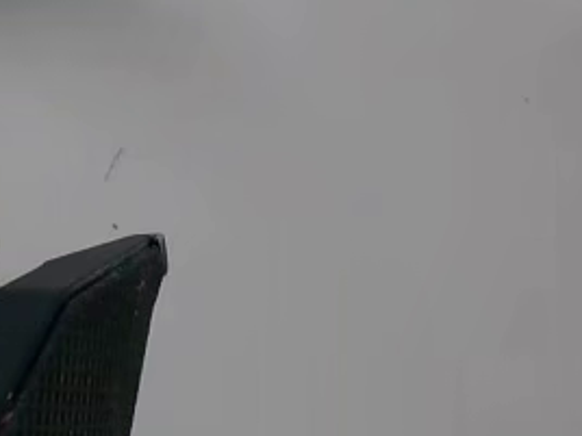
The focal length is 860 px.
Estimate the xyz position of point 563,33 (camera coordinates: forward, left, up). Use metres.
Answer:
(0.286, -0.094, 0.064)

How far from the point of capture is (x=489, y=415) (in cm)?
19.0

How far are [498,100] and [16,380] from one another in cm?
22.1

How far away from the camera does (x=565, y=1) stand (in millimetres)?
297

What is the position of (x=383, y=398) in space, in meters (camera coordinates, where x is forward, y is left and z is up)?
(0.199, -0.022, -0.042)

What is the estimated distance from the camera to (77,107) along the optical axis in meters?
0.30

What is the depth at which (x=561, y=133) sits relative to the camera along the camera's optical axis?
0.25 m

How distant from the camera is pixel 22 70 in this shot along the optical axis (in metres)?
0.32

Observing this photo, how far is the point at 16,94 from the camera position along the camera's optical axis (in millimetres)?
307

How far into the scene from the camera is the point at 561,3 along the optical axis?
0.977 ft

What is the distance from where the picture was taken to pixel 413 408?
0.20 metres

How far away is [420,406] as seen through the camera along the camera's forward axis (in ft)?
0.64

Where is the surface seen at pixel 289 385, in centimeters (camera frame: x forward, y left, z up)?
(20.6, 0.0, -3.9)
